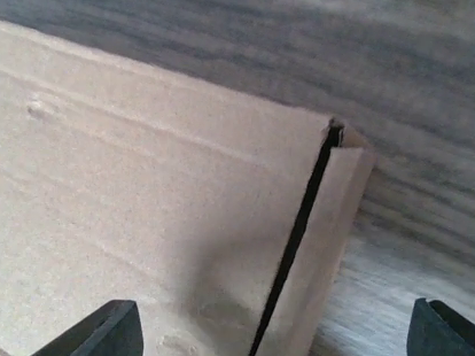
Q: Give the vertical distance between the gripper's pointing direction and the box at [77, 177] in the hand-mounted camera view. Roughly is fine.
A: up: 2 cm
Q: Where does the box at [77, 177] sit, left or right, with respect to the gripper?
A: left
